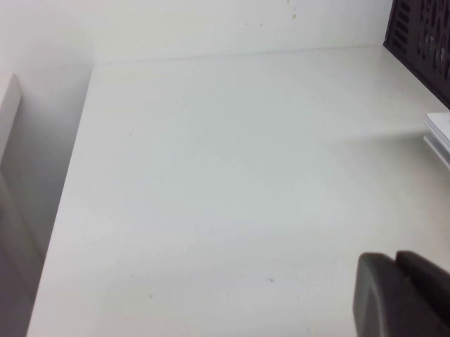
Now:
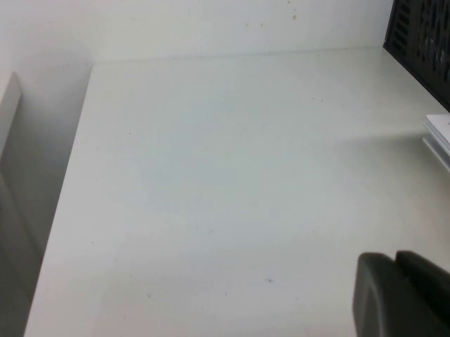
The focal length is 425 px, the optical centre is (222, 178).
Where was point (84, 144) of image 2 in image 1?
[85, 145]
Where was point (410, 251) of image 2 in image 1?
[411, 251]
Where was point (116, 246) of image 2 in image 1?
[117, 247]
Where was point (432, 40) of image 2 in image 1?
[432, 38]
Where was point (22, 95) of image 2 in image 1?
[22, 96]
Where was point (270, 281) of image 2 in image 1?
[271, 281]
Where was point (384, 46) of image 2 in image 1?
[384, 45]
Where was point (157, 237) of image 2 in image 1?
[157, 238]
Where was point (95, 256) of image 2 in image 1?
[96, 258]
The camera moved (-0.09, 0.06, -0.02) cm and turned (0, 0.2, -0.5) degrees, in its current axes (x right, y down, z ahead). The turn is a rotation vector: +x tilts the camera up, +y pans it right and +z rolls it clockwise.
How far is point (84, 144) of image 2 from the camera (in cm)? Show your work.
In image 1: (85, 145)
Lens distortion: small
Without the rotation = (85, 145) rotated by (0, -0.2, 0.5) degrees = (84, 144)
Disparity in x = 84 - 84 = 0 px, too small to triangulate
Estimated depth ≈ 40.7 cm
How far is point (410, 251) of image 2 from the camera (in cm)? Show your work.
In image 1: (411, 251)
Lens distortion: small
Without the rotation = (411, 251) rotated by (0, -0.2, 0.5) degrees = (409, 253)
Disparity in y = 253 - 251 = 2 px, too small to triangulate
Estimated depth ≈ 32.2 cm
